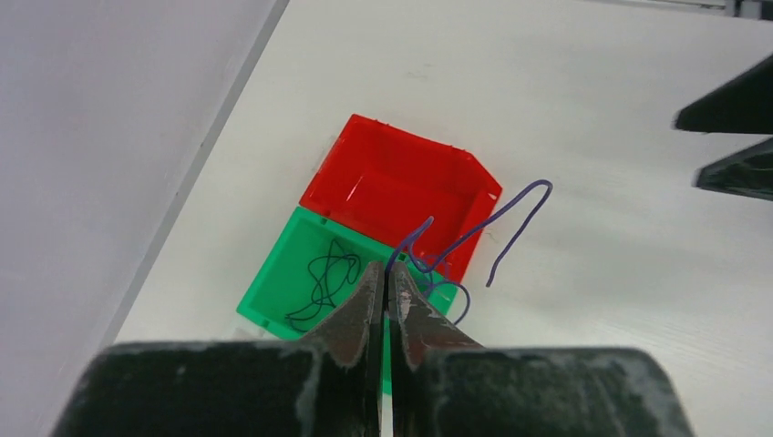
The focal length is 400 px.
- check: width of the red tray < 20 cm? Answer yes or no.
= Yes
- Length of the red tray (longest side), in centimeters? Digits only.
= 17.2
